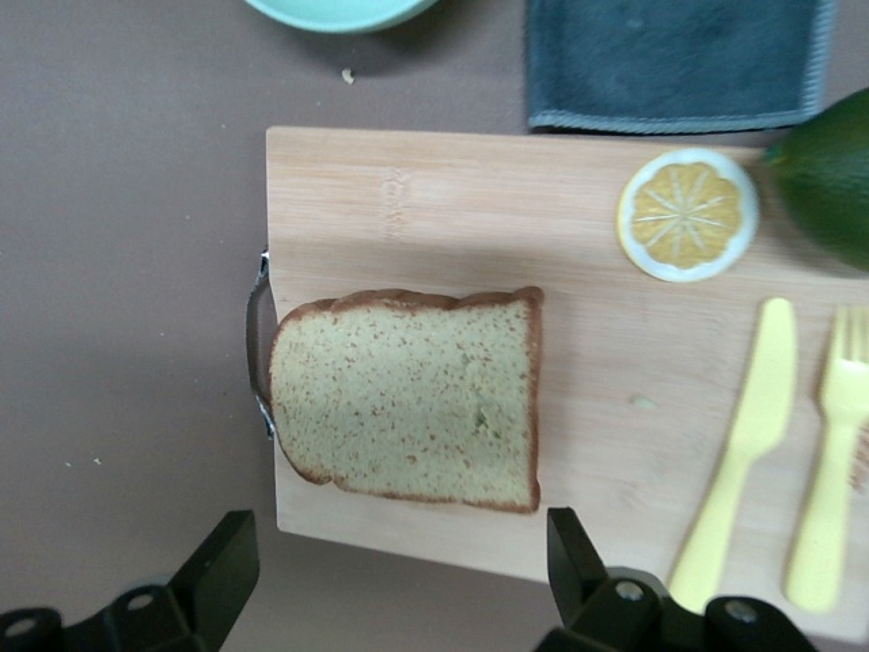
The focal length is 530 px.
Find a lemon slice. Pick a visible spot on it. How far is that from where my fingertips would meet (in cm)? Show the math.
Where the fingertips would meet: at (403, 519), depth ≈ 16.4 cm
Lemon slice: at (689, 211), depth ≈ 23.3 cm
Ahead = object depth - fingertip depth = 23.3 - 16.4 = 6.9 cm
Right of the fingertips ≈ 12.3 cm
Down from the fingertips ≈ -11.2 cm
Straight-line distance = √(ahead² + right² + down²) = √(6.9² + 12.3² + (-11.2)²) = 18.0 cm
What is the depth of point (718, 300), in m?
0.241
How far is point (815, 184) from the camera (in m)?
0.185
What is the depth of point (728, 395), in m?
0.251
